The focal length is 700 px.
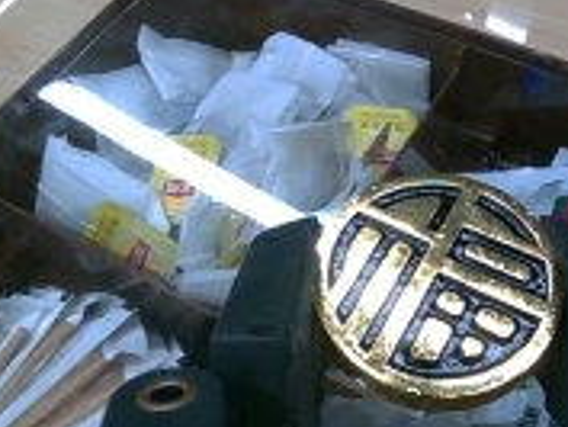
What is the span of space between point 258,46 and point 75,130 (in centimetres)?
8.1

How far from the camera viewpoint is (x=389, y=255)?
92 mm

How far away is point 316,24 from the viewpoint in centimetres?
27.0

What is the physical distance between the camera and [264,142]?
0.757ft

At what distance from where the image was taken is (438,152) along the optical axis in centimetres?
25.7

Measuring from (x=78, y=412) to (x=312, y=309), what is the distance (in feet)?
0.461

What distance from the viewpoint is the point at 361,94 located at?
257 mm

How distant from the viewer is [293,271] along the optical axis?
87mm

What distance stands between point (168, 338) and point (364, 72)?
0.386ft

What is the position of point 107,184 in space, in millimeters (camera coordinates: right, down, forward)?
(-58, -10, 242)

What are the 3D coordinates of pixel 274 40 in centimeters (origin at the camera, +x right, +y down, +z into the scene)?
(-0.3, -6.7, 27.3)

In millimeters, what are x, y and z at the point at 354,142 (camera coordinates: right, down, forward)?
(25, -24, 238)

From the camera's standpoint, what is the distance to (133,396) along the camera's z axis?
70mm

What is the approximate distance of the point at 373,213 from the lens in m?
0.095

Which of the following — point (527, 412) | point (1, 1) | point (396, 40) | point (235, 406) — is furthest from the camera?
point (1, 1)

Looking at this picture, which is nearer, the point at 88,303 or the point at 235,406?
the point at 235,406

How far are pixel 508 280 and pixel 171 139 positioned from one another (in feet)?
0.604

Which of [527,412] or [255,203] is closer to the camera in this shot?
[527,412]

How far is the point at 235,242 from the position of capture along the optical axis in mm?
225

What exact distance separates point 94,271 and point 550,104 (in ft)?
0.530

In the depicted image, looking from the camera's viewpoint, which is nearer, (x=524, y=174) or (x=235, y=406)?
(x=235, y=406)

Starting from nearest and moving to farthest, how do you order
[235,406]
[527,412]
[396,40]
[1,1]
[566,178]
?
[235,406] → [527,412] → [566,178] → [396,40] → [1,1]

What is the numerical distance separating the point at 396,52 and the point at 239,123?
2.57 inches
